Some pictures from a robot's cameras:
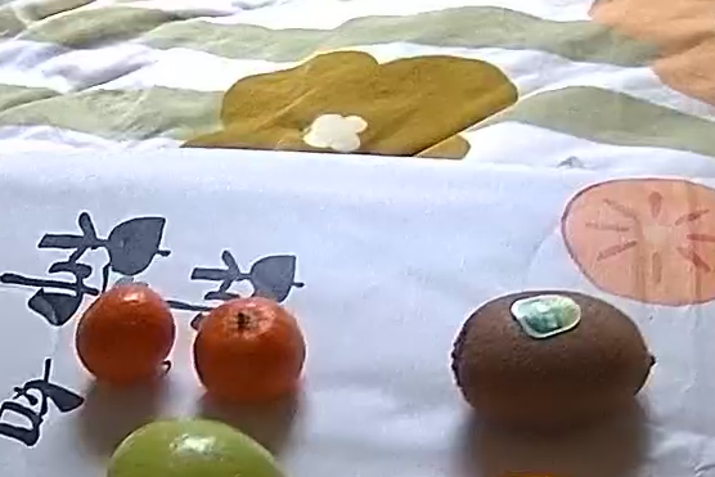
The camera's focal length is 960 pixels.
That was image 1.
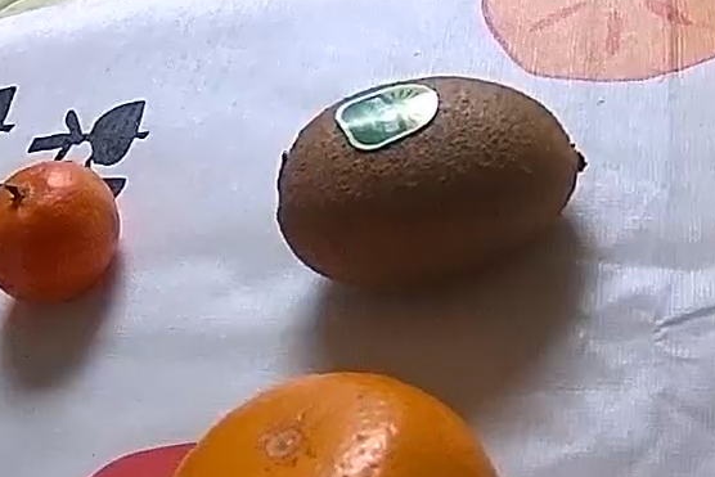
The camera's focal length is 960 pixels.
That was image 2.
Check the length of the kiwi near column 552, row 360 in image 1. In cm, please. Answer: Roughly 6.5 centimetres.
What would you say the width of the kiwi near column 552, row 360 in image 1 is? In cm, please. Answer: Roughly 4.5 centimetres.
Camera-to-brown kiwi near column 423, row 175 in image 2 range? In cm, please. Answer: Roughly 19.1 centimetres.
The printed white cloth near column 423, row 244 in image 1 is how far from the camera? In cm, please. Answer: Roughly 38.8 centimetres.
